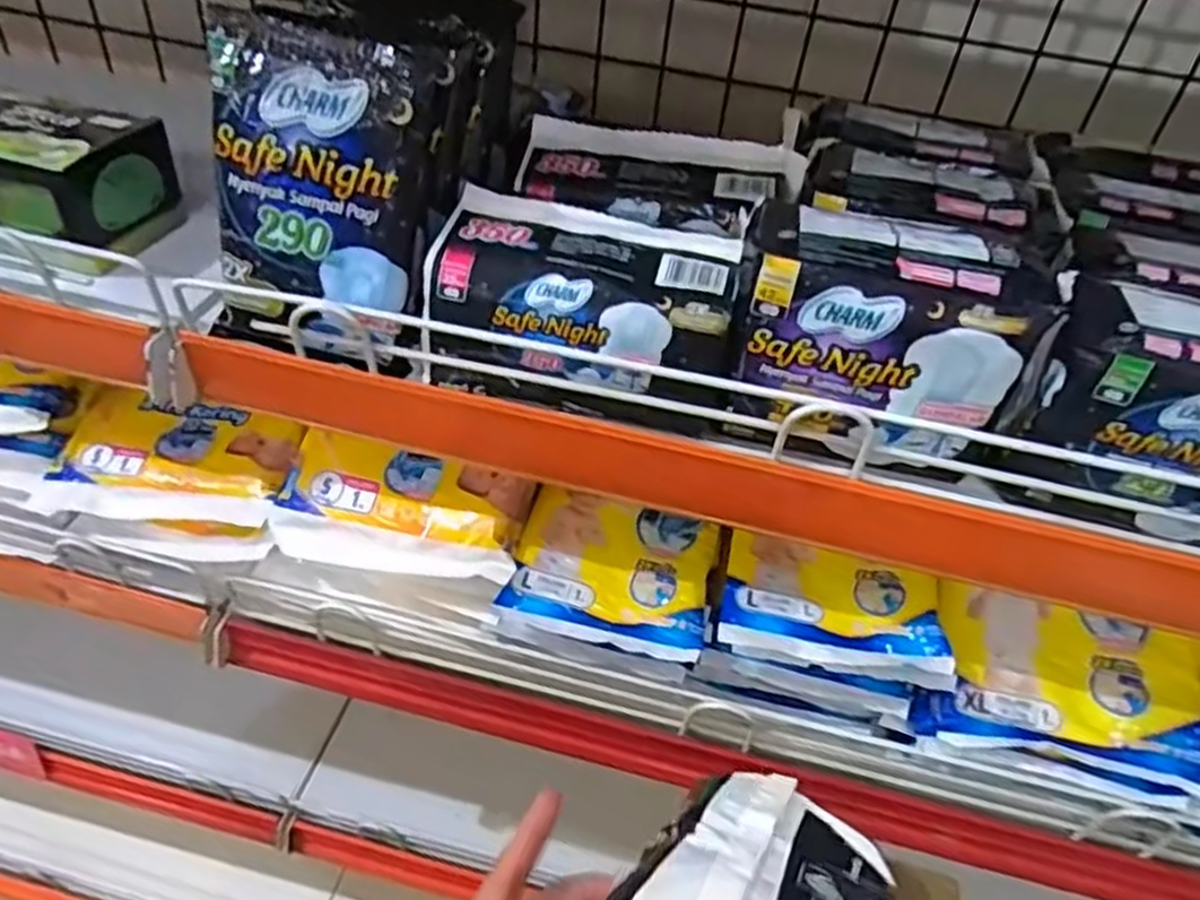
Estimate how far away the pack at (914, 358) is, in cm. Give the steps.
Edge pixels: (735, 298), (1046, 358)
True size ~ 14.3 cm
Size in the image = sqrt((1046 - 735)**2 + (358 - 298)**2) = 317 px
Focal length ~ 830 px
Distance = focal length * true size / size in the image = 830 * 14.3 / 317 = 37.4 cm
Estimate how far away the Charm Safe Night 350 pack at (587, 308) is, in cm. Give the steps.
Edge pixels: (423, 277), (729, 341)
True size ~ 15.2 cm
Size in the image = sqrt((729 - 423)**2 + (341 - 277)**2) = 313 px
Distance = focal length * true size / size in the image = 830 * 15.2 / 313 = 40.3 cm
